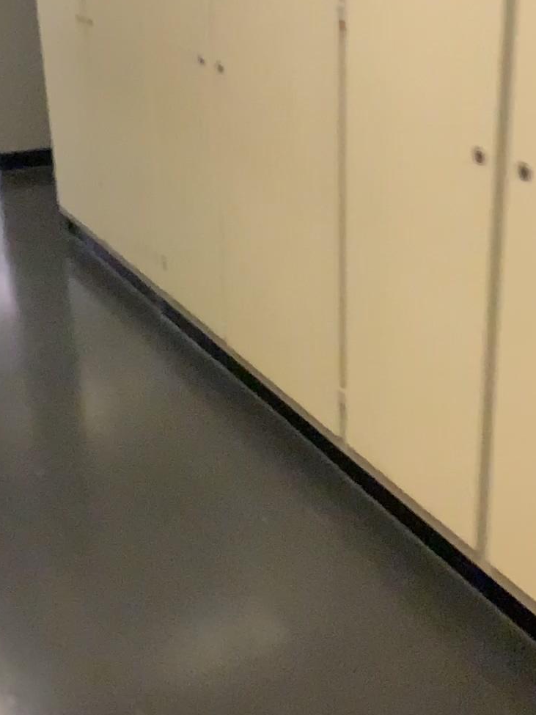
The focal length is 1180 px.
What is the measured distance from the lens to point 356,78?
2478 mm

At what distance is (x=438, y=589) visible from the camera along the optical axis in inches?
99.3

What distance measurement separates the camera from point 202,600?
2.51m

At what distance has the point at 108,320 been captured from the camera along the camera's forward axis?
13.2 ft

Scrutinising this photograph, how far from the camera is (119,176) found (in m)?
4.11

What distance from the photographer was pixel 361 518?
9.23ft

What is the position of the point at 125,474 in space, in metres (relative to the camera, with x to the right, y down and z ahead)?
(-0.37, 0.30, 3.04)

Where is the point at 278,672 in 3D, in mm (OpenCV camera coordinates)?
(22, 610, 2285)

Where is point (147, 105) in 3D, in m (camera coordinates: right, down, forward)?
(-0.38, -0.80, 3.72)

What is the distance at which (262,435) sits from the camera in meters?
3.22

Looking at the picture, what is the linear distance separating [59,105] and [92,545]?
7.95 feet

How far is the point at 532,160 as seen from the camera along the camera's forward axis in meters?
1.99

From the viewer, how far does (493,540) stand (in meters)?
2.32
